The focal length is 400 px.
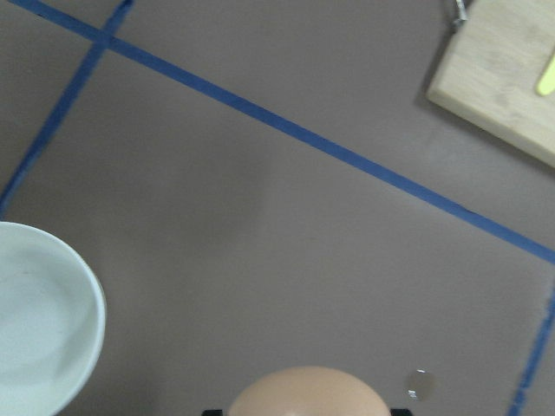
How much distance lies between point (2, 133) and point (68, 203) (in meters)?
0.066

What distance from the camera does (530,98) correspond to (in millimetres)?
315

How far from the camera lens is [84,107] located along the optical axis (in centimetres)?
28.5

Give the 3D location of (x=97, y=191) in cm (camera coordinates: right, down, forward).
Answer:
(-12.5, -1.3, 28.0)

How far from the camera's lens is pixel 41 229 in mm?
273

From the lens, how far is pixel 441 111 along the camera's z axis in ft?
1.058

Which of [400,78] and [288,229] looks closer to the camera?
[288,229]

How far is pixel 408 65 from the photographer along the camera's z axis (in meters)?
0.322

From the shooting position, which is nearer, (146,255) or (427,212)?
(146,255)

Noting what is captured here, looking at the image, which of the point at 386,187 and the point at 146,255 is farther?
the point at 386,187

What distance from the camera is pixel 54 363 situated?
10.08 inches

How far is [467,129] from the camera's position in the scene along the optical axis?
324mm

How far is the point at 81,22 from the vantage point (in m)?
0.291

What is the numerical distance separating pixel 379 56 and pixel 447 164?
0.101 m

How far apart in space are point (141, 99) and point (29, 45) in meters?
0.087

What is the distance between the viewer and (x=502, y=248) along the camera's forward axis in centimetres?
31.7

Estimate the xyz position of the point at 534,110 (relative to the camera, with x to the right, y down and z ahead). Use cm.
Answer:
(20.1, -7.8, 31.5)

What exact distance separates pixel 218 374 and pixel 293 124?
188 mm

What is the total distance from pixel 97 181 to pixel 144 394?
149 mm

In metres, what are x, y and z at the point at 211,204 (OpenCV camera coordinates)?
(-0.048, -0.004, 0.290)

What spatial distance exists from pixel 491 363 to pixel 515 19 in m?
0.272
